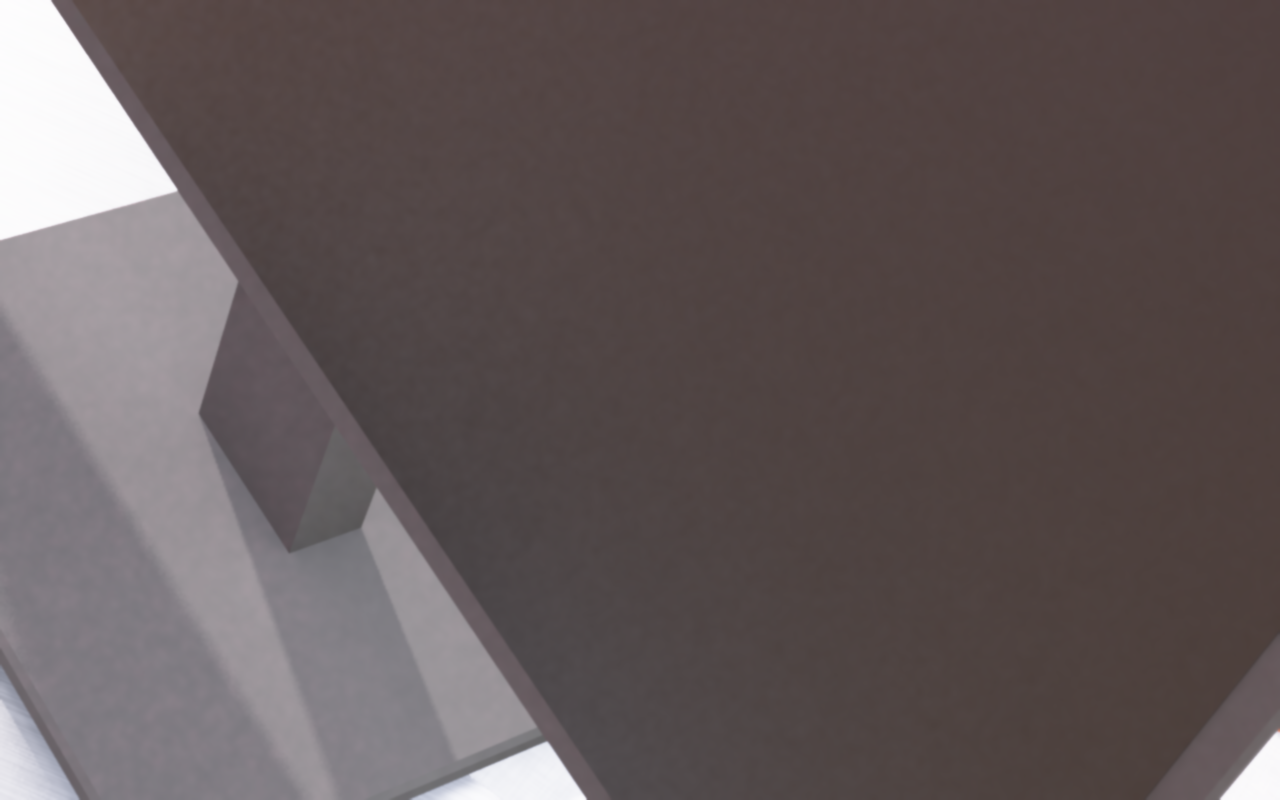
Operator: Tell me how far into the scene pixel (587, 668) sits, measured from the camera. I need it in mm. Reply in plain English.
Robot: Pixel (587, 668) is at a depth of 743 millimeters.
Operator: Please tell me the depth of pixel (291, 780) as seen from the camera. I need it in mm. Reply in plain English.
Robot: From the lens, pixel (291, 780) is about 832 millimeters away.
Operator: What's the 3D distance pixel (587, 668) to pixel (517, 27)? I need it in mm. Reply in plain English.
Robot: Measured in 3D, the distance from pixel (587, 668) to pixel (517, 27) is 161 millimeters.
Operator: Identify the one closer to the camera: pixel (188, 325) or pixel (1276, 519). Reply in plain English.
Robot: Of pixel (1276, 519) and pixel (188, 325), the one nearer the lens is pixel (1276, 519).
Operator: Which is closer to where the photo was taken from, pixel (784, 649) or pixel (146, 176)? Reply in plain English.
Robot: Of pixel (784, 649) and pixel (146, 176), the one in front from the camera's view is pixel (784, 649).
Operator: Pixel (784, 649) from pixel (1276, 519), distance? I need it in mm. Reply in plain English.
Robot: Going straight from pixel (784, 649) to pixel (1276, 519) covers 161 millimeters.
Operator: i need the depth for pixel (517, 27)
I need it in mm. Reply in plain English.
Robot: The camera sees pixel (517, 27) at a depth of 687 millimeters.
